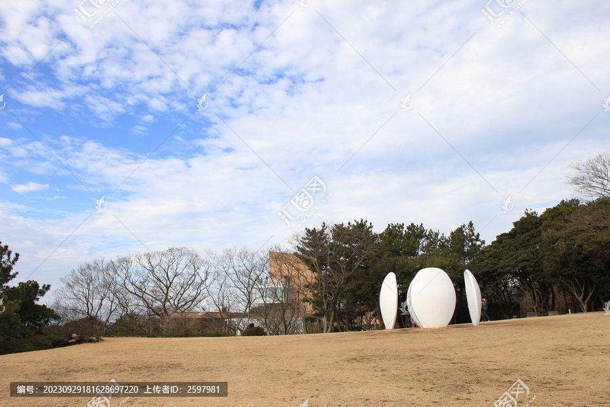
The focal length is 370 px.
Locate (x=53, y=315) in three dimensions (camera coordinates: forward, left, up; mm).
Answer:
(19922, 13518, -6039)

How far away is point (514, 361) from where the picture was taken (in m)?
7.10

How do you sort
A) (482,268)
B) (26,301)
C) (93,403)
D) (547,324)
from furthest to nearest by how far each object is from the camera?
(482,268)
(26,301)
(547,324)
(93,403)

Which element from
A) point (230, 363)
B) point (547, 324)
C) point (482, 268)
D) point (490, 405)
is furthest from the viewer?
point (482, 268)

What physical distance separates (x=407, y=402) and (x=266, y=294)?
95.7ft

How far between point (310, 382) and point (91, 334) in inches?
1155

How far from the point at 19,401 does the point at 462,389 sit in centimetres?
674

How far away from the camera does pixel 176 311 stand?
1221 inches

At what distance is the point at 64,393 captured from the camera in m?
6.30

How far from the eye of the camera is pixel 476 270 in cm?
3225

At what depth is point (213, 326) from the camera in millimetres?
33281

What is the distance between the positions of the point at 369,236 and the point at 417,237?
9953mm

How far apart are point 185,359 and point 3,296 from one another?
39.0 feet

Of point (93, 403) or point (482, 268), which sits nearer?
point (93, 403)

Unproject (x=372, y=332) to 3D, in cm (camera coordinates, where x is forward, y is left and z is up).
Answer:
(1875, -342, -651)

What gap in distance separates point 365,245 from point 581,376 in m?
24.2

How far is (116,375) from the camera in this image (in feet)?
25.3

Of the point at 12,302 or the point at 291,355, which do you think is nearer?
the point at 291,355

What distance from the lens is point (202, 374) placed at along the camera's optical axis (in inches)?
297

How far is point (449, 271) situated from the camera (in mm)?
28266

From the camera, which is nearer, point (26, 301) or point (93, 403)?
point (93, 403)

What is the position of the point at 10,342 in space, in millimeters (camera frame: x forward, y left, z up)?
(14867, 11831, -5568)

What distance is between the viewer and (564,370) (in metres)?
6.10
